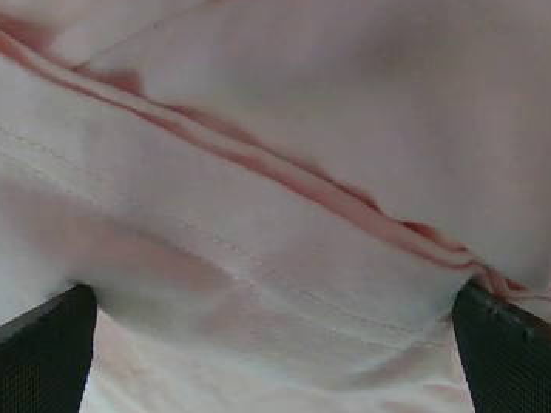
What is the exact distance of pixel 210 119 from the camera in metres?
0.133

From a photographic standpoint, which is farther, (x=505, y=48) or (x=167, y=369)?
(x=167, y=369)

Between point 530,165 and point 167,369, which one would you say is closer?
point 530,165

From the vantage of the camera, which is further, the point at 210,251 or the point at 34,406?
the point at 210,251

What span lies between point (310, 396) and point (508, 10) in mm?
103

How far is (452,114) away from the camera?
0.126 meters

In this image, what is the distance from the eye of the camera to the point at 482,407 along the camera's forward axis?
0.430 feet

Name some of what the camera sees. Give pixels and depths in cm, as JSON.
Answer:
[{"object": "pink cloth", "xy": [256, 245], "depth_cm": 13.8}]

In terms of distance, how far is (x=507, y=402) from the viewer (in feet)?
0.387

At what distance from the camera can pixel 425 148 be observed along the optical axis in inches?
5.10

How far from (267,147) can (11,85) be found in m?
0.059

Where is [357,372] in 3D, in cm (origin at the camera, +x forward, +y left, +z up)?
(14.5, -2.0, -4.1)

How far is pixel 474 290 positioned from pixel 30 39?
0.116 m

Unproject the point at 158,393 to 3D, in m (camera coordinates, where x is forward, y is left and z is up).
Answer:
(0.162, 0.032, -0.051)

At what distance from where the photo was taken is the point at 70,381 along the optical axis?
0.430 feet

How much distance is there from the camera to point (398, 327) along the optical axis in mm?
140

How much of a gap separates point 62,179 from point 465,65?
0.092 meters

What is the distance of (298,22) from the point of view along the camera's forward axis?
122 millimetres
